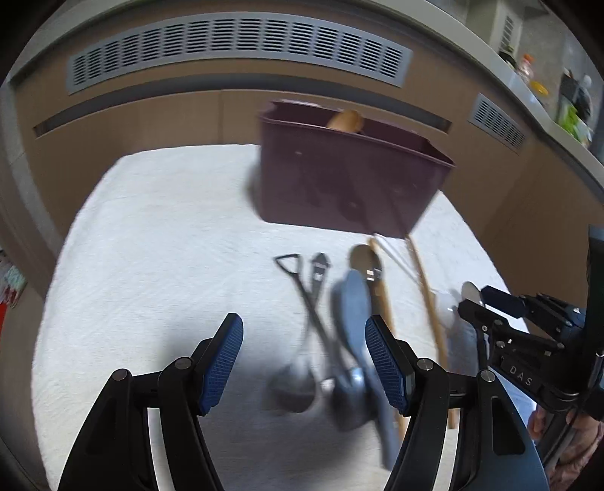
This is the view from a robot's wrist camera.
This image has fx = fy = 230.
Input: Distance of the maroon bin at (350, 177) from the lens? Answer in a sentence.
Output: The maroon bin at (350, 177) has a depth from the camera of 18.7 centimetres.
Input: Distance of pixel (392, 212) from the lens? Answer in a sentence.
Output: Pixel (392, 212) has a depth from the camera of 21.7 centimetres.
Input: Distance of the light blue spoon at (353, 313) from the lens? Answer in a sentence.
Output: The light blue spoon at (353, 313) has a depth from the camera of 15.4 centimetres.
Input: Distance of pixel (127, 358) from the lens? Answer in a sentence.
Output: Pixel (127, 358) has a depth from the camera of 11.6 centimetres.
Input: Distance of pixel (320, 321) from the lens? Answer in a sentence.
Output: Pixel (320, 321) has a depth from the camera of 16.7 centimetres.
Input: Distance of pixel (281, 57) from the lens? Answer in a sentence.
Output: Pixel (281, 57) has a depth from the camera of 24.2 centimetres.
